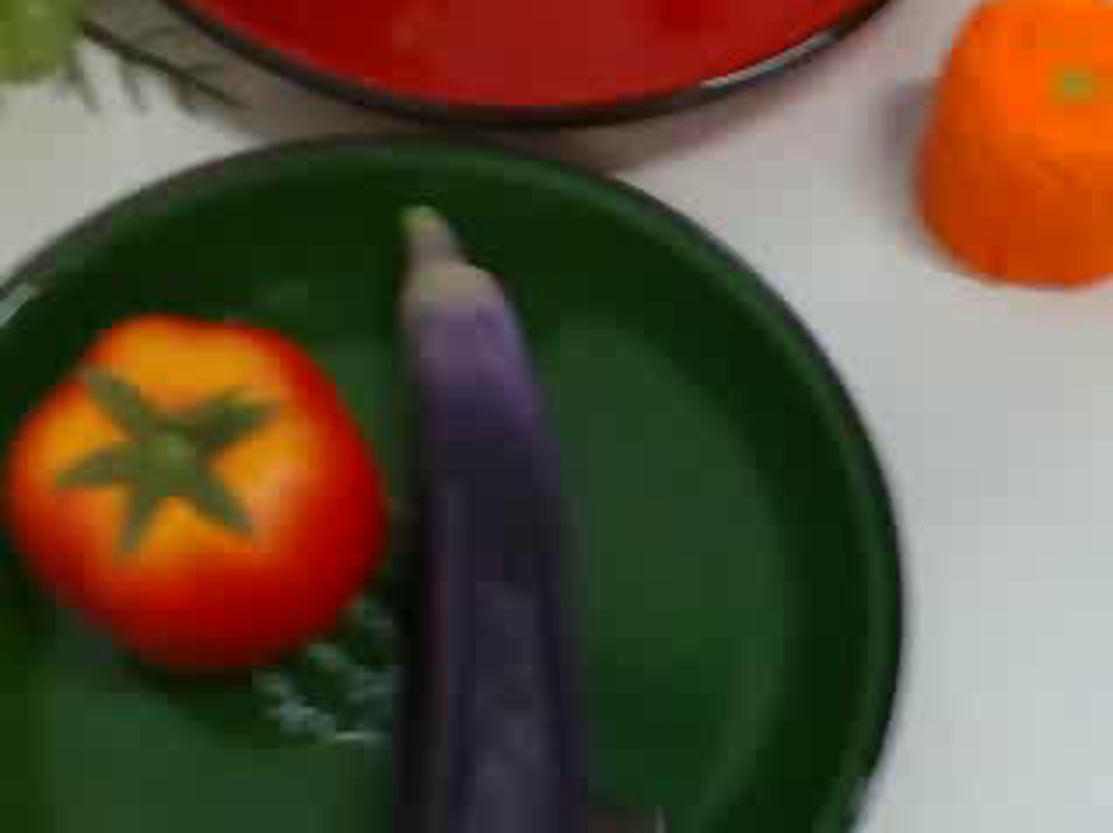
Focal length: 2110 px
Suppose a pointer is wrongly resting on the tomato located at column 197, row 502 instead of the eggplant. To fix it, should it slide right or left in the picture? Answer: right
If someone behind the camera can't find the tomato located at column 197, row 502, should I say check to the left or right of the eggplant? Answer: left
